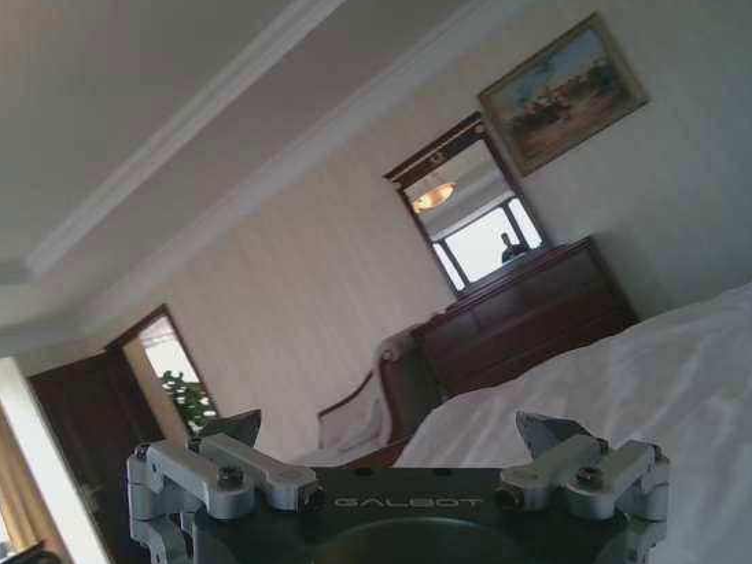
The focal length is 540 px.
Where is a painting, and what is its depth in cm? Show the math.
Pixel: (561, 91)
Opposite edges: (533, 56), (585, 140)
Span in pixels = sqrt((585 - 533)^2 + (140 - 56)^2) = 99 px
Physical span: about 59.3 cm
Distance = focal length * physical span / span in pixels = 540 * 59.3 / 99 = 323.5 cm
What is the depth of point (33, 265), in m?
3.662
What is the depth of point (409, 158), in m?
3.495
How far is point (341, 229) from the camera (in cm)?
383.9
